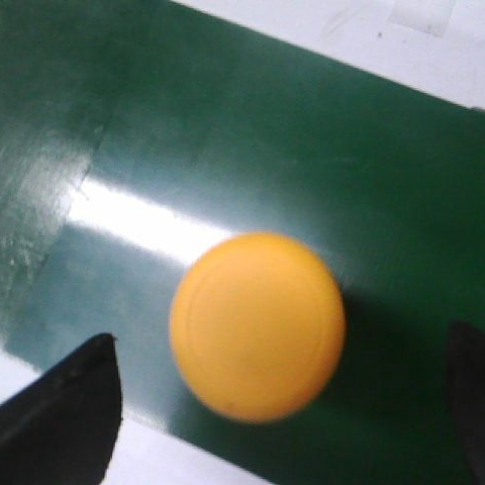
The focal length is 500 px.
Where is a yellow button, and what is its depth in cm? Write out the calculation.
Pixel: (258, 317)
Endpoints: (257, 233), (257, 421)
Size in the image = 421 − 233 = 188 px
Real size ≈ 4.5 cm
Depth = focal length × real size / size in the image = 500 × 4.5 / 188 = 12.0 cm
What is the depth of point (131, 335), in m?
0.18
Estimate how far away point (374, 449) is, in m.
0.17
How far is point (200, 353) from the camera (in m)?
0.12
